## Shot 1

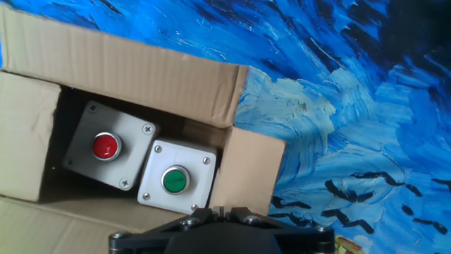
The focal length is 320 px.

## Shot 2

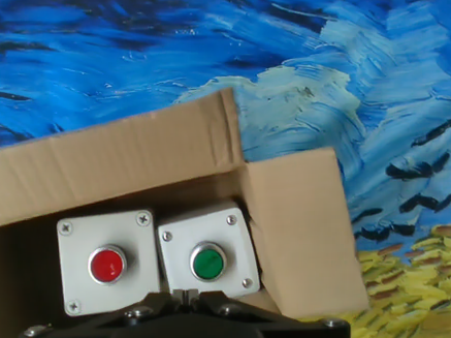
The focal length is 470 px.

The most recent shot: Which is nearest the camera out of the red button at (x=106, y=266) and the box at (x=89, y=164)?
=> Pretty sure it's the box.
